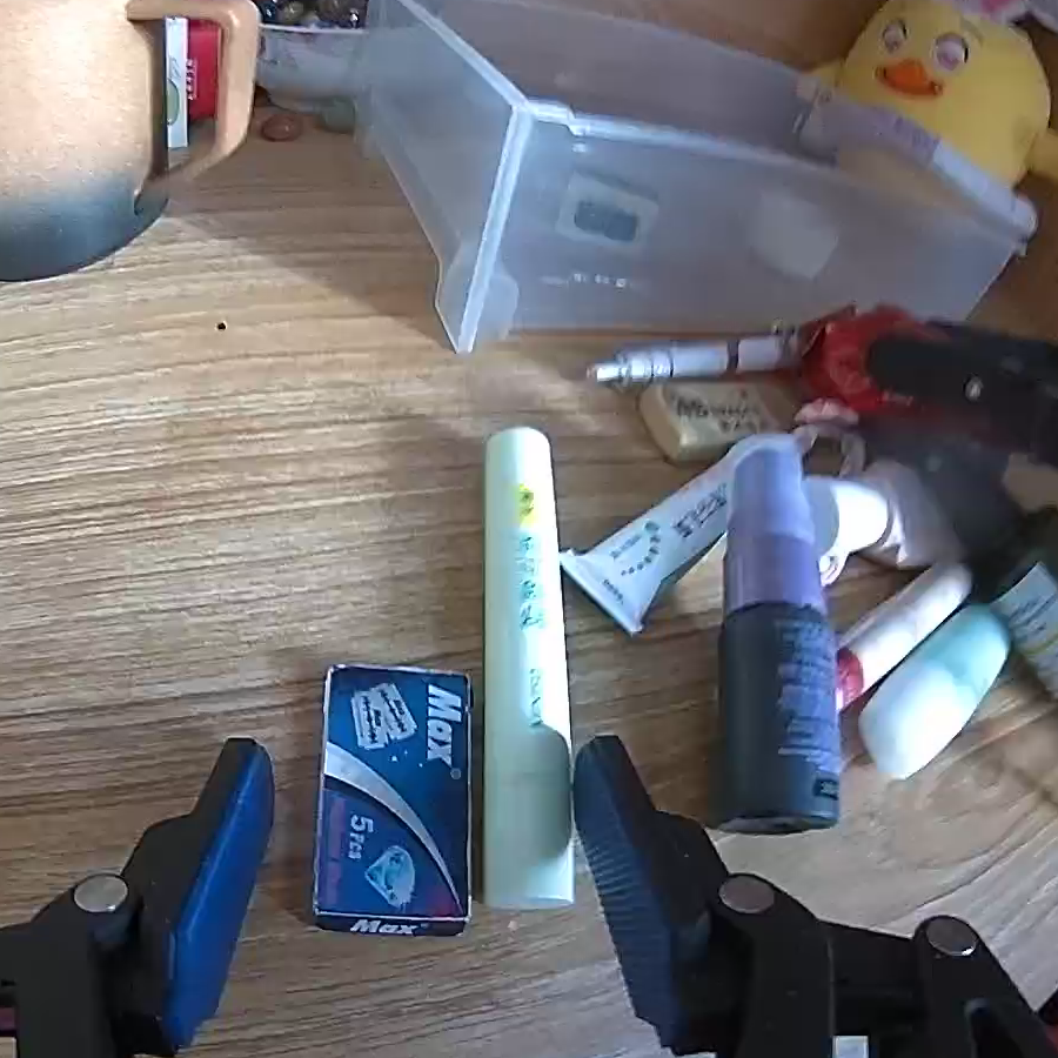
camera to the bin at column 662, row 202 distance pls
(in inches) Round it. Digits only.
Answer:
7
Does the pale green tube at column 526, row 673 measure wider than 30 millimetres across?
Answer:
nope
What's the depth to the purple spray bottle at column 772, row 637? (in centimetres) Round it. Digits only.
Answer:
13
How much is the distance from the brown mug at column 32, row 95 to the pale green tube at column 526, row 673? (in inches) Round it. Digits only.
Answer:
8
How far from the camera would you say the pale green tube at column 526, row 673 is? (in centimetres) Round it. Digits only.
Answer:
13
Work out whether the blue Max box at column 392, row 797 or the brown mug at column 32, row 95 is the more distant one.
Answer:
brown mug
